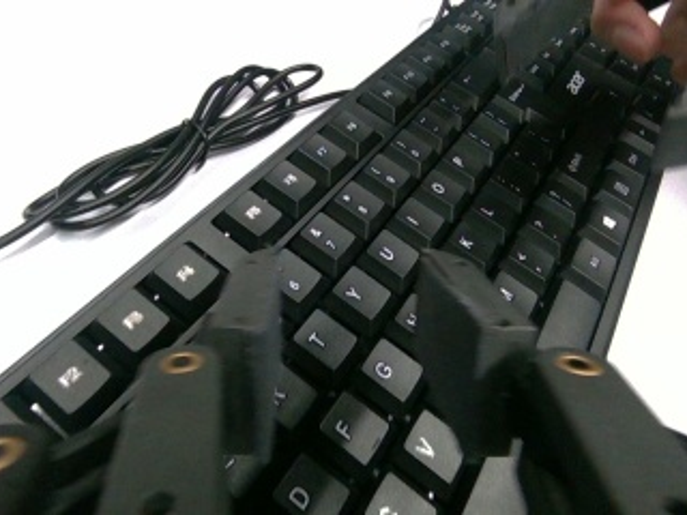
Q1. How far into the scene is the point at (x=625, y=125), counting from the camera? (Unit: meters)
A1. 0.23 m

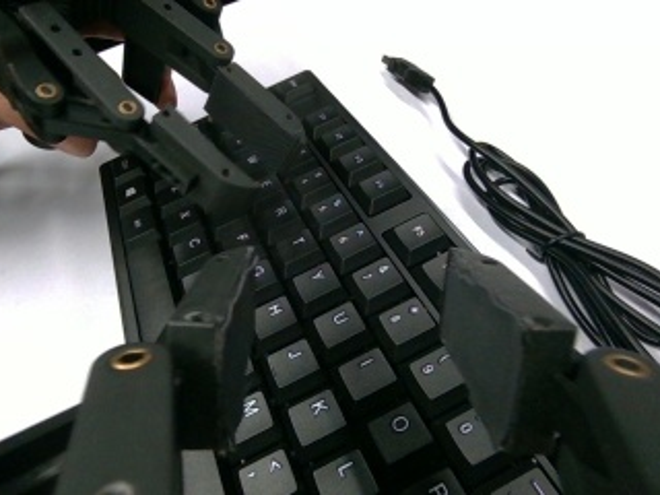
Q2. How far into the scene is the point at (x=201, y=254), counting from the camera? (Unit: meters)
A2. 0.18 m

